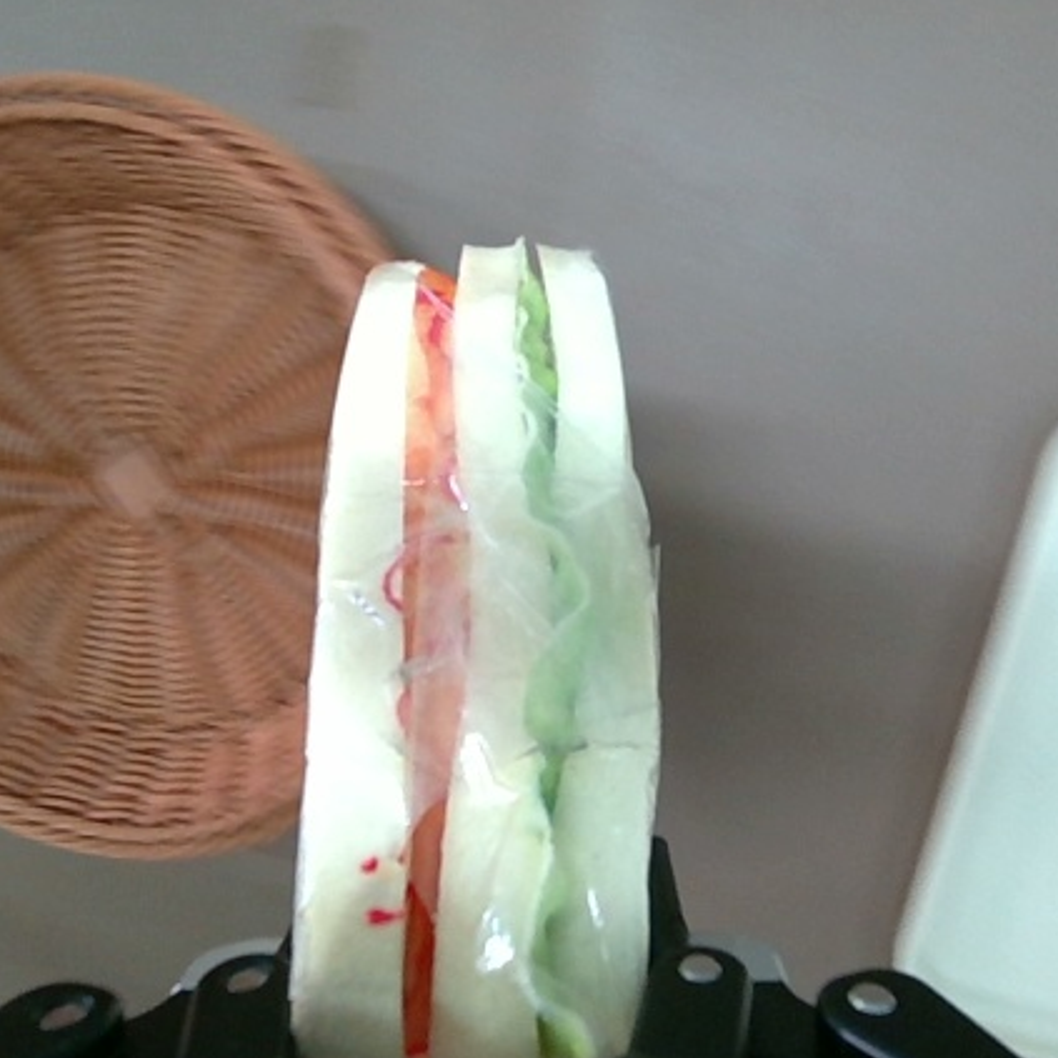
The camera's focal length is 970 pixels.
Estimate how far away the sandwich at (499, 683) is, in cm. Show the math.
Physical size ~ 4.9 cm
Opposite edges: (311, 672), (655, 693)
Size in the image = sqrt((655 - 311)**2 + (693 - 672)**2) = 345 px
Distance = focal length * physical size / size in the image = 970 * 4.9 / 345 = 13.8 cm
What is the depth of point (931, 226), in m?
0.350
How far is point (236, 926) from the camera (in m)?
0.448
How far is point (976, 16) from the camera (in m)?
0.336
